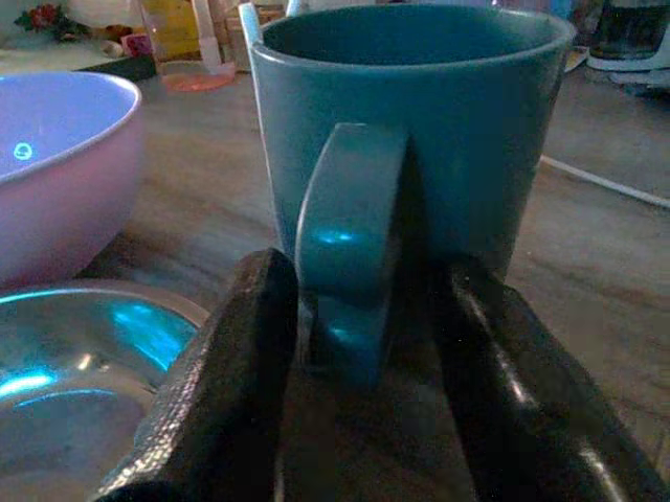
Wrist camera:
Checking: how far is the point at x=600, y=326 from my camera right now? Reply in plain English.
In camera coordinates, the point at x=600, y=326 has a depth of 14.6 cm.
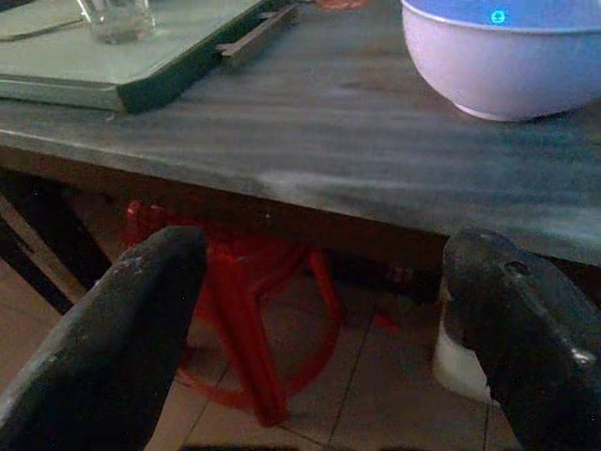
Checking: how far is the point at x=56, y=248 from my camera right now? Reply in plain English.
In camera coordinates, the point at x=56, y=248 has a depth of 56.0 cm.
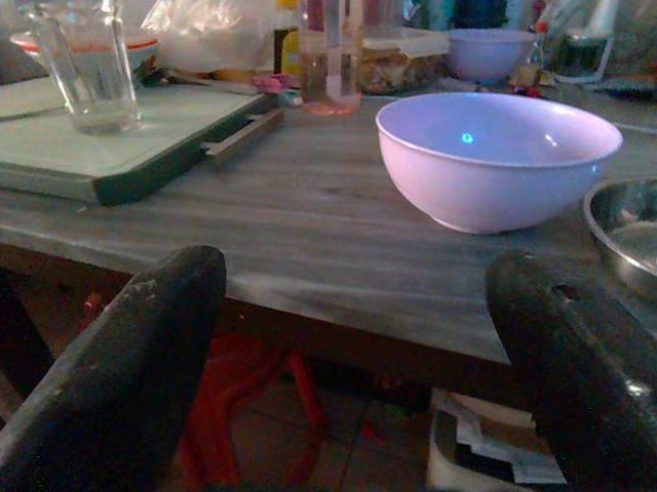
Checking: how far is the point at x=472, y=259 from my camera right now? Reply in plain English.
In camera coordinates, the point at x=472, y=259 has a depth of 24.2 cm.
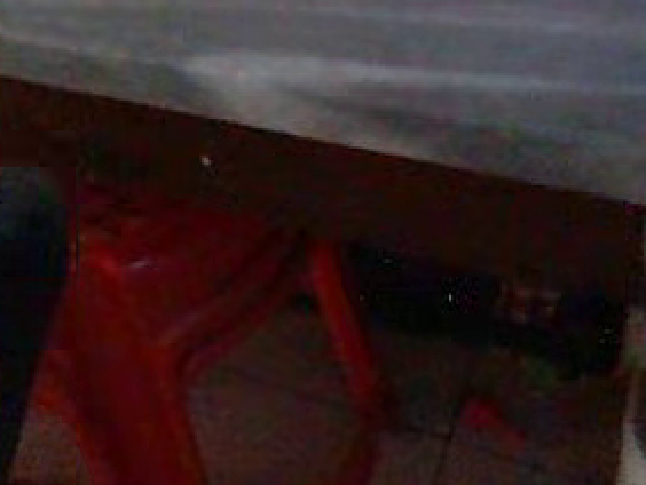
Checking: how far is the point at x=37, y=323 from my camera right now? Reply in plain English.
In camera coordinates, the point at x=37, y=323 has a depth of 9.3 cm.
